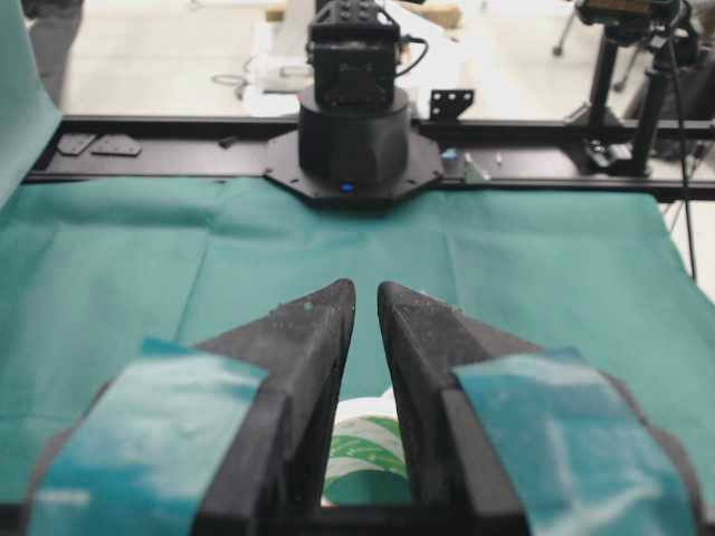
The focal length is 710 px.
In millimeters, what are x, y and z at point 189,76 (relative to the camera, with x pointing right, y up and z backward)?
(-673, 810, -3075)

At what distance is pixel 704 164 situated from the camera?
2.988 ft

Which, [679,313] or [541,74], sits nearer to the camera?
[679,313]

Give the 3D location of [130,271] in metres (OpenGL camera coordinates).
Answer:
(-0.201, -0.008, -0.667)

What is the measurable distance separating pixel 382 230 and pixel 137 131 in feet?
1.356

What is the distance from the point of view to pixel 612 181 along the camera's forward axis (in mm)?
821

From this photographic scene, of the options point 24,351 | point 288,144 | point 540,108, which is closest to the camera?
point 24,351

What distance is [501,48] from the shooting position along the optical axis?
3550 mm

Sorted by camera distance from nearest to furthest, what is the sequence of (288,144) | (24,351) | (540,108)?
1. (24,351)
2. (288,144)
3. (540,108)

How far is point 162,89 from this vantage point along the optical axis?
2.934m

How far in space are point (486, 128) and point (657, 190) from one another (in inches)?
9.37

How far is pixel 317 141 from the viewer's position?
770 millimetres

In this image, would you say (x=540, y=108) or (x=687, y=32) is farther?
(x=540, y=108)

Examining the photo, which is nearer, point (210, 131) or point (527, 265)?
point (527, 265)

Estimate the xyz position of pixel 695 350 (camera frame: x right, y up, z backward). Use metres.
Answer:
(0.289, -0.071, -0.583)

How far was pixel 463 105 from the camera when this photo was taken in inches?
37.60

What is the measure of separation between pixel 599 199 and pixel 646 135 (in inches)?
5.27

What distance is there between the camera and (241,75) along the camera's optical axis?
10.125 feet

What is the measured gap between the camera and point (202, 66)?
10.433 ft

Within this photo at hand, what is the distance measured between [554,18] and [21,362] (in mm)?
4077

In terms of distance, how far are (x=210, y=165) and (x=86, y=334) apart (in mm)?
337

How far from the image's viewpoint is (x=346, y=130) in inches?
29.55

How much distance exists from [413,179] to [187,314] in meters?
0.311
